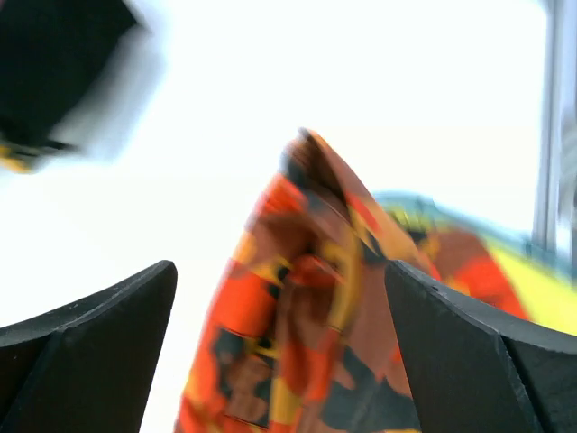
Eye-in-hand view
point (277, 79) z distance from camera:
52.3 centimetres
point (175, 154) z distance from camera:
51.6 centimetres
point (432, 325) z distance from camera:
10.4 centimetres
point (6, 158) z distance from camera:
50.9 centimetres
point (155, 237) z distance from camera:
48.0 centimetres
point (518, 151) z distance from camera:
42.2 centimetres
